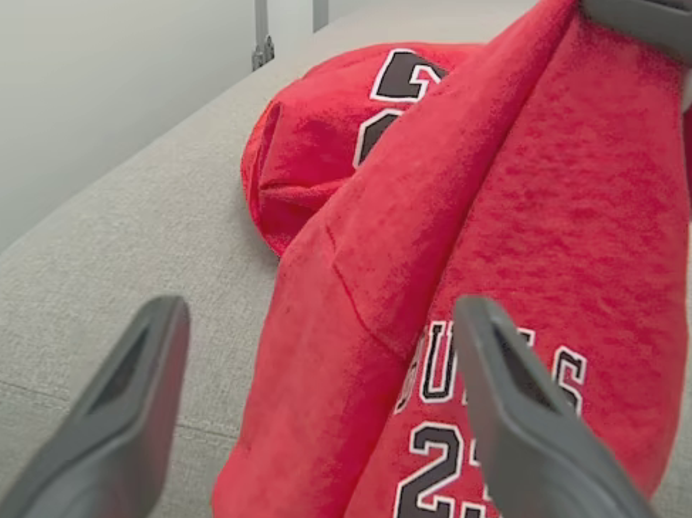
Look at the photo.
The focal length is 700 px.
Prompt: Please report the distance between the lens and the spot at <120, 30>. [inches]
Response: 37.8 in

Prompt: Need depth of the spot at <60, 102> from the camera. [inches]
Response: 33.6 in

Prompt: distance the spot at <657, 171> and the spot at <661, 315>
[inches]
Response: 1.5 in

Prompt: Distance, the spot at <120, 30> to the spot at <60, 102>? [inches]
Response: 6.6 in

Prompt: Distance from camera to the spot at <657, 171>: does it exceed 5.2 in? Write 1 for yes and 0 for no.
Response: 1

